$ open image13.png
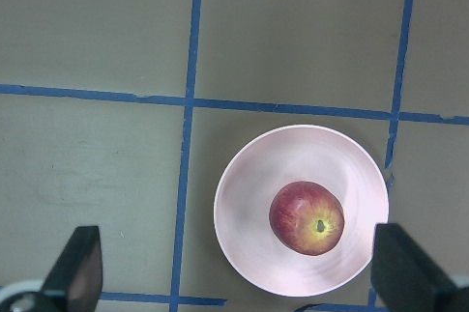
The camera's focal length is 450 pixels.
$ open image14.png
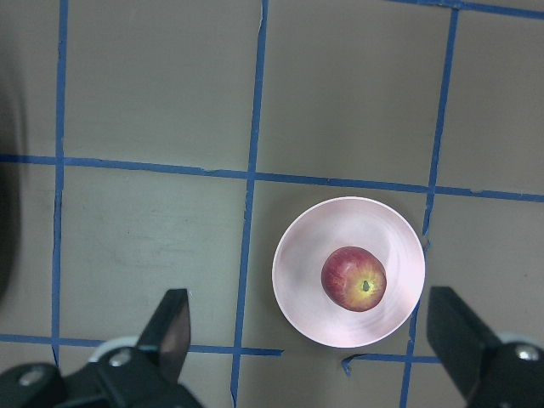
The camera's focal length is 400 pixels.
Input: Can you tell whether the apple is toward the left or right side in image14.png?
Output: Right.
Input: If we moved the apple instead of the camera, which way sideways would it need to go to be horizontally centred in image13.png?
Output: Left.
